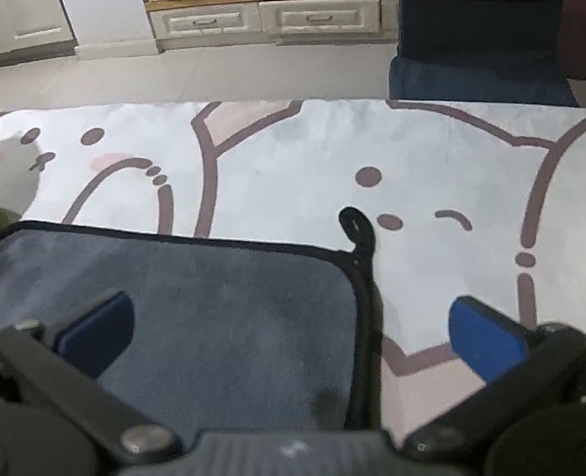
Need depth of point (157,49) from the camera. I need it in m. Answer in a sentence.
From the lens, point (157,49) is about 2.050 meters away.
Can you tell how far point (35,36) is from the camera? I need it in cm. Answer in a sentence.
Measured from the camera, point (35,36) is 211.3 centimeters away.
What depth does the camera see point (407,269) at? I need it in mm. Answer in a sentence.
Point (407,269) has a depth from the camera of 307 millimeters.
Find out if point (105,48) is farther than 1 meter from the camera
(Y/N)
Y
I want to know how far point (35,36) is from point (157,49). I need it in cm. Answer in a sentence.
Measured in 3D, the distance from point (35,36) to point (157,49) is 72.8 centimeters.
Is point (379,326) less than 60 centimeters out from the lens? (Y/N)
Y
